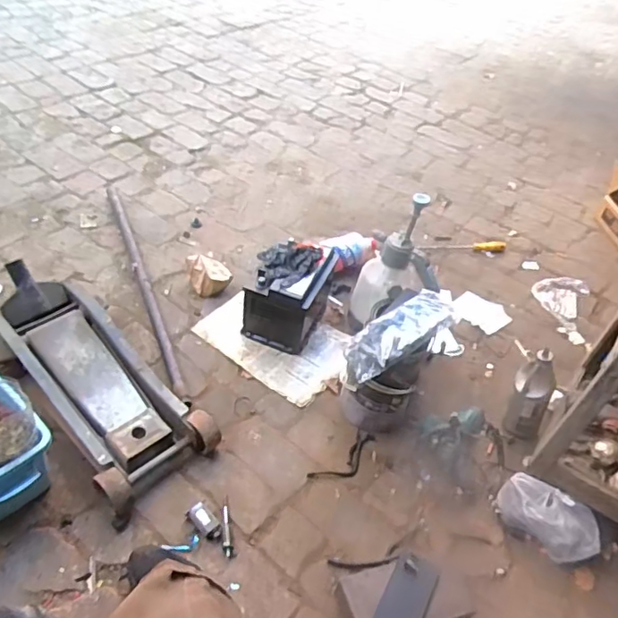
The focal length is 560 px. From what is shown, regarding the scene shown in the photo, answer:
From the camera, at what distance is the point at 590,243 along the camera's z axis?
75.32 inches

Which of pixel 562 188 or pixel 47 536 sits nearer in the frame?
pixel 47 536

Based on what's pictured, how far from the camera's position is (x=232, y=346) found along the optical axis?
1417 mm

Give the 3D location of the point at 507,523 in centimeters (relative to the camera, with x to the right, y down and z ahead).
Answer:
(40.5, 44.2, 114.3)

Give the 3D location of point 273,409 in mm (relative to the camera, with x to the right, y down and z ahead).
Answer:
(-85, 235, 1285)

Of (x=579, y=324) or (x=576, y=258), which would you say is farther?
(x=576, y=258)

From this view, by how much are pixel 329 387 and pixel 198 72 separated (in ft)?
6.172

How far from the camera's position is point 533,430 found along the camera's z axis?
4.303ft

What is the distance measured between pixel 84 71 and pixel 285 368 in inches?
77.08

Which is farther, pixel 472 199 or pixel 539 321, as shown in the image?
pixel 472 199

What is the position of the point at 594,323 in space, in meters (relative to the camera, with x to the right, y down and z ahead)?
(0.789, 0.046, 1.622)

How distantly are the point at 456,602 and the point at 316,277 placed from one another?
2.485ft

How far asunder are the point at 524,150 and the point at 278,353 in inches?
57.02

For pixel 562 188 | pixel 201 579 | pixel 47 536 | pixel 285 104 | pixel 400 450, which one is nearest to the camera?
pixel 201 579

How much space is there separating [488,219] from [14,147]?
5.630ft

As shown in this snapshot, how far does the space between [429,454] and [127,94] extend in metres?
2.006

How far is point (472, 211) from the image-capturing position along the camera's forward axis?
1991 mm

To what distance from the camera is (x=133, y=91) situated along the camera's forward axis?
2453mm

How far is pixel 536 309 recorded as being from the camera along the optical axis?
1.657m

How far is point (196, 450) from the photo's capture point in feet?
3.774

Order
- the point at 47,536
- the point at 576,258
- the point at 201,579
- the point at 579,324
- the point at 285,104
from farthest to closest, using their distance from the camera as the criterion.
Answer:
the point at 285,104 > the point at 576,258 > the point at 579,324 > the point at 47,536 > the point at 201,579

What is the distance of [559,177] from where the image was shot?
7.189 feet

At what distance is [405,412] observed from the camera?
1.332m
